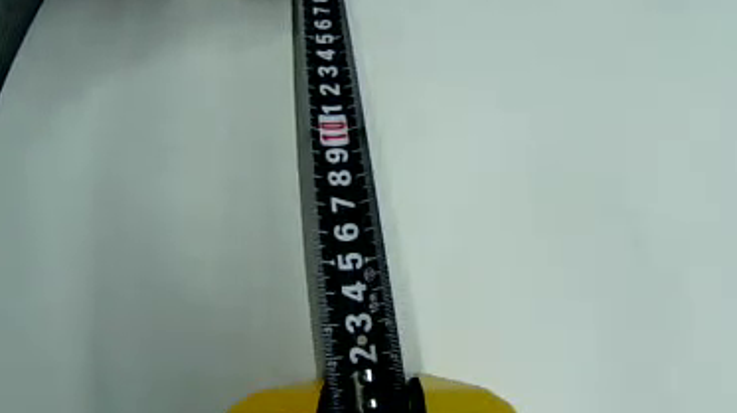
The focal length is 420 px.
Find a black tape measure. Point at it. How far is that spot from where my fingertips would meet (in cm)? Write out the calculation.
Where the fingertips would meet: pixel (370, 374), depth ≈ 12.5 cm
Black tape measure: pixel (352, 301), depth ≈ 12.2 cm
Forward = object depth - fingertip depth = 12.2 - 12.5 = -0.3 cm
Right of the fingertips ≈ -0.6 cm
Down from the fingertips ≈ -2.6 cm
Straight-line distance = √(forward² + right² + down²) = √((-0.3)² + (-0.6)² + (-2.6)²) = 2.7 cm
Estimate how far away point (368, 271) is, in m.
0.128
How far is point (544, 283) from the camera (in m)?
0.140
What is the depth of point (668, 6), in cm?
21.0
